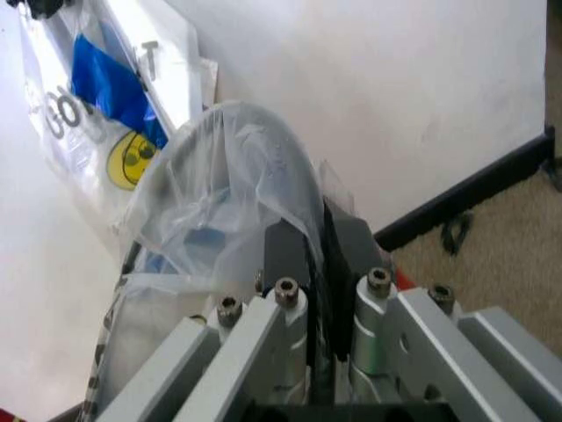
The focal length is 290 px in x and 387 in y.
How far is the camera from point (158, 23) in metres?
0.29

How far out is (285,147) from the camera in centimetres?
12.5

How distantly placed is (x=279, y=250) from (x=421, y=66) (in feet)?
1.33

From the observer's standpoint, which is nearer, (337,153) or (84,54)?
(84,54)

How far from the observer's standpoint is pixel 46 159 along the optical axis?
0.40m

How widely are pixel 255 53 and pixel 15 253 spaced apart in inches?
19.80

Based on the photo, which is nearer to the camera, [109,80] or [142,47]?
[142,47]

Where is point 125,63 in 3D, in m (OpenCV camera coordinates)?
(-0.188, -0.138, 0.347)

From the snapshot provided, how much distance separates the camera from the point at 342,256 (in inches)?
3.54

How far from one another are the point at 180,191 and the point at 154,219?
3.0 cm

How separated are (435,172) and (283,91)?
0.28 meters

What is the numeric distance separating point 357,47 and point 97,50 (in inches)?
12.92

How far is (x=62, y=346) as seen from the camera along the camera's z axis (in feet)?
2.05

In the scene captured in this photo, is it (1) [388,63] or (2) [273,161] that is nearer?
(2) [273,161]

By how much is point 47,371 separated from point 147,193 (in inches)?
27.80

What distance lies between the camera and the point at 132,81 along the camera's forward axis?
355 millimetres

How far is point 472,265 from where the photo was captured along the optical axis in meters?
0.47

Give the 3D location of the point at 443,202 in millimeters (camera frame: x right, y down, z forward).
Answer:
(296, -16, 510)

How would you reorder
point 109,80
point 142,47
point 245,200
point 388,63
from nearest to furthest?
point 245,200, point 142,47, point 109,80, point 388,63

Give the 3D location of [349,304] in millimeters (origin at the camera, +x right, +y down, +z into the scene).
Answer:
(21, 20, 86)

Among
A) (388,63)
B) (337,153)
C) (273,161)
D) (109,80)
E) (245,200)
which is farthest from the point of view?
(337,153)

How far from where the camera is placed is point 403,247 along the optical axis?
1.792 ft

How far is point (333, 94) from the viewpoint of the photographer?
0.42 m
